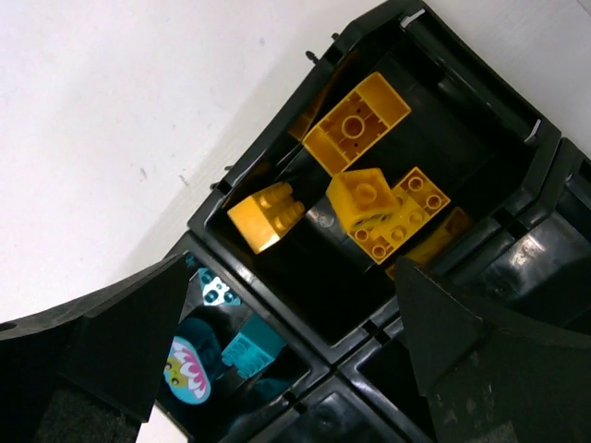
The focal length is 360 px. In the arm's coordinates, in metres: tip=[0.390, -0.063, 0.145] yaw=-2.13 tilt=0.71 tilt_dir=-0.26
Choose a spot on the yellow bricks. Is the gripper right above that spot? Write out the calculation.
Yellow bricks: pixel (369, 198)
Spot straight below the gripper: (339, 212)
Error right in the image: about 0.025 m
Error up in the image: about 0.017 m
Image right, in the arm's axes = (cos(yaw), sin(yaw)) = (cos(-2.13), sin(-2.13)) = (-0.531, -0.848)
Image up, in the arm's axes = (-sin(yaw), cos(yaw)) = (0.848, -0.531)
Move = error right * image right + error up * image up = 0.025 * (-0.531, -0.848) + 0.017 * (0.848, -0.531) = (0.001, -0.030) m
Goal = tip + move = (0.390, -0.063) + (0.001, -0.030) = (0.391, -0.093) m
Distance to move = sqrt(0.001^2 + (-0.030)^2) = 0.030 m
Lined up (within 0.02 m)? 0.030 >= 0.02, so no
